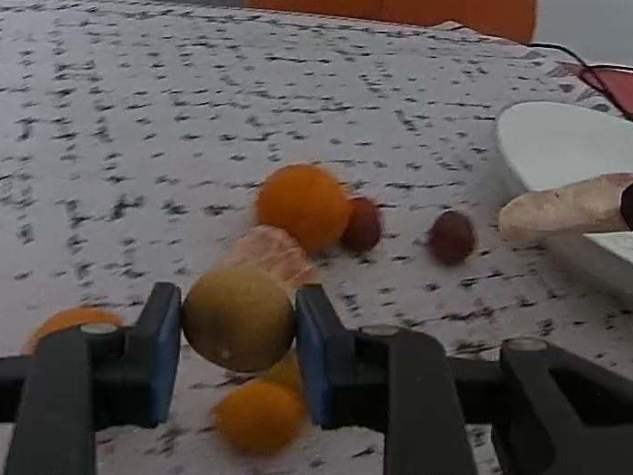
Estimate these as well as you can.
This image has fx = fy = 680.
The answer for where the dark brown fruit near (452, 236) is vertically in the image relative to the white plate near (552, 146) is down.
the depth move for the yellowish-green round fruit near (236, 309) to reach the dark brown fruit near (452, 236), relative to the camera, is farther
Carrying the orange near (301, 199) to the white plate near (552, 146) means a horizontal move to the right in the frame.
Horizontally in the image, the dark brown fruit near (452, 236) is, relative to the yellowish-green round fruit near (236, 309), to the right.
